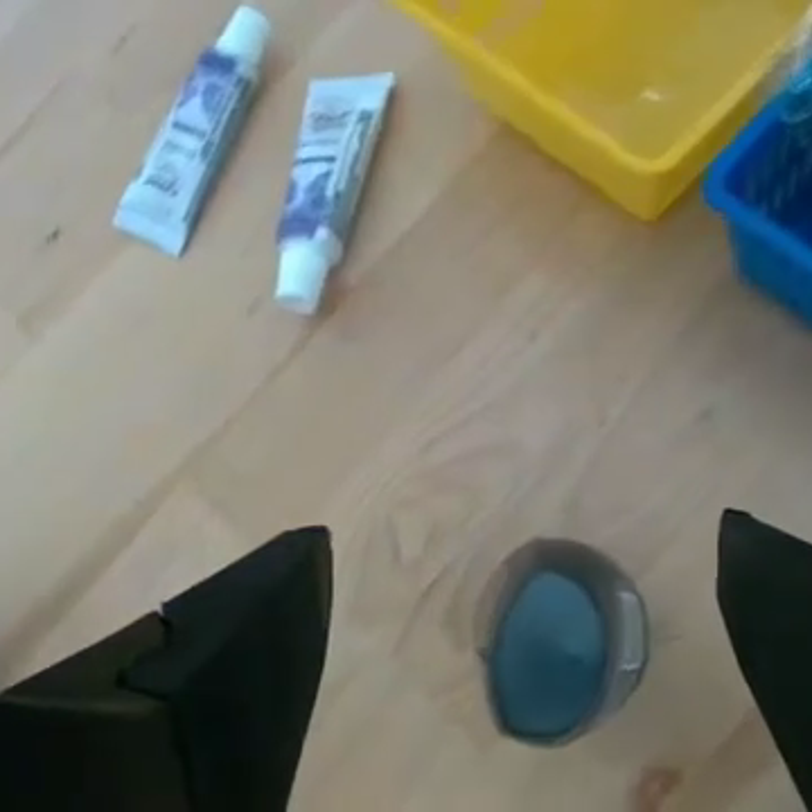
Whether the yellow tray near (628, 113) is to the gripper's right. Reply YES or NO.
YES
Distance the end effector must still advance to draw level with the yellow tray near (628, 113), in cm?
about 18.1 centimeters
